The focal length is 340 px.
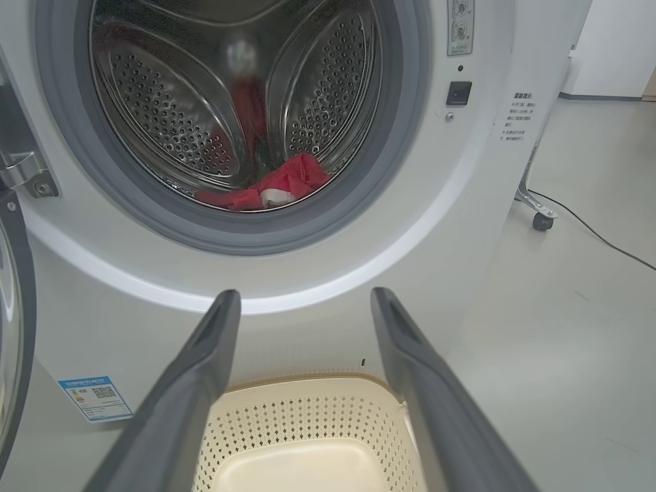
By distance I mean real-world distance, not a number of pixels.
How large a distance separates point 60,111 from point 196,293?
0.699ft

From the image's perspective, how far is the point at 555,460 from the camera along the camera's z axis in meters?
0.48

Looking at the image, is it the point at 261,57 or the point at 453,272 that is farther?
the point at 261,57

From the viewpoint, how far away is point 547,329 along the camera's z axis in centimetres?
70.8

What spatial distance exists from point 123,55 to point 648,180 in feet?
6.38

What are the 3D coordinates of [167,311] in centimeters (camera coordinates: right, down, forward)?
(-17.8, 7.3, 35.1)

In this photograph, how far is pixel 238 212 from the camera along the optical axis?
14.91 inches

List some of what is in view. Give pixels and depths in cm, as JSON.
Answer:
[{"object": "white washing machine", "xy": [149, 328], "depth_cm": 35.8}, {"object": "cream basket", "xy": [307, 416], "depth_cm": 44.1}]

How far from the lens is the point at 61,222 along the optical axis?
0.29 meters

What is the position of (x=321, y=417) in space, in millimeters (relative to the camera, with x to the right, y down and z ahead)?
(-8, 237, 445)

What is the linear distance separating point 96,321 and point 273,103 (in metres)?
0.44

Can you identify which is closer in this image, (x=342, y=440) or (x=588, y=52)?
(x=342, y=440)

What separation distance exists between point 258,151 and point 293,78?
5.74 inches

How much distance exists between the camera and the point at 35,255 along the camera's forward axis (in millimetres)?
284

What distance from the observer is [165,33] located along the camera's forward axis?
0.52 meters

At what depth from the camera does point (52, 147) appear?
26.1 centimetres

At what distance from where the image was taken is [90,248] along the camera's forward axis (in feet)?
1.02

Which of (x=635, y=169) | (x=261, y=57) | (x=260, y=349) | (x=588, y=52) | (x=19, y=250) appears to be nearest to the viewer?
(x=19, y=250)
